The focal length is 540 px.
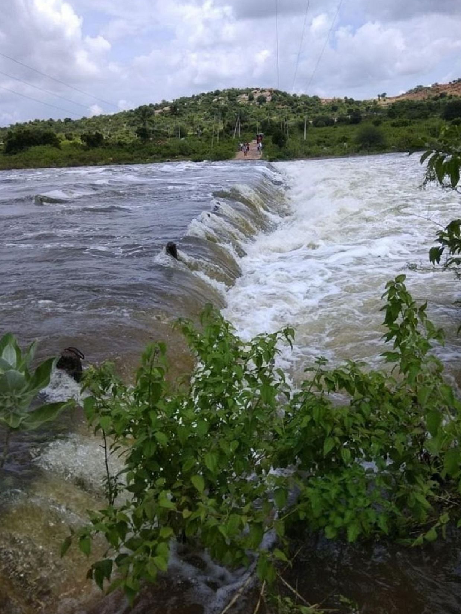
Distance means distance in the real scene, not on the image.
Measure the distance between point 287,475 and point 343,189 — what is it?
16.6 m

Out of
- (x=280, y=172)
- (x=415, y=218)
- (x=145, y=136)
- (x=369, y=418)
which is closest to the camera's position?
(x=369, y=418)

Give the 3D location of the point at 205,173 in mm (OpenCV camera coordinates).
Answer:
(-1300, -7007, 28617)

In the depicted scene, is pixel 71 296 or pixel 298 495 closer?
pixel 298 495

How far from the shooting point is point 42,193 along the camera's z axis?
67.2 feet

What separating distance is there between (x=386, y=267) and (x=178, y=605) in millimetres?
7816

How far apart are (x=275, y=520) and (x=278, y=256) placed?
29.7ft

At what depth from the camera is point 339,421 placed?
2779mm

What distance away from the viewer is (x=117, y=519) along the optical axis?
221 centimetres

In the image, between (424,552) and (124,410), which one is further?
(424,552)

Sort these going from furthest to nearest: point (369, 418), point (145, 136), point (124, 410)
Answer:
point (145, 136), point (369, 418), point (124, 410)

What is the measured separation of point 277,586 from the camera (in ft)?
9.01

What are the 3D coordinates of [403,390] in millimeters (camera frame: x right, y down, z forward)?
(1006, 485, 3148)

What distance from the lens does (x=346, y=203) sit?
52.7 ft

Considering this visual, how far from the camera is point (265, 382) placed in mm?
2663

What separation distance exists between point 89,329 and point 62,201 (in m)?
13.0

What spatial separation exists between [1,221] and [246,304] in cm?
941

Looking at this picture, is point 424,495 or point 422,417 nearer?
point 424,495

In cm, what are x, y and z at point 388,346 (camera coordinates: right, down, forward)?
(184, 46, 629)

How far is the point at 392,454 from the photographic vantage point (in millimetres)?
2843

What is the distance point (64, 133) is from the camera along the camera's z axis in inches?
2719

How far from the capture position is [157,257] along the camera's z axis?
939 centimetres

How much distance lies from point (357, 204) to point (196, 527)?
48.7 feet
